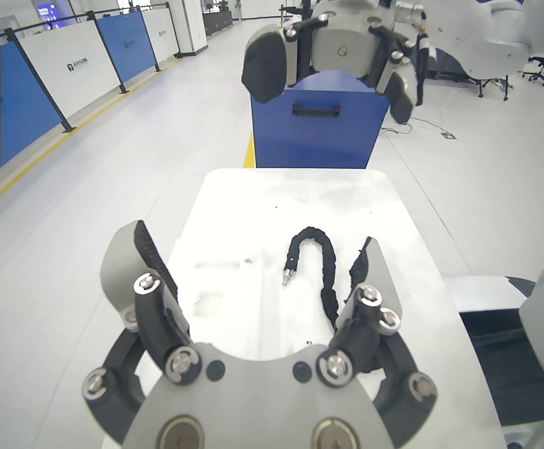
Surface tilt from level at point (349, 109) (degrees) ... 84 degrees
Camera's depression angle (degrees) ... 47 degrees
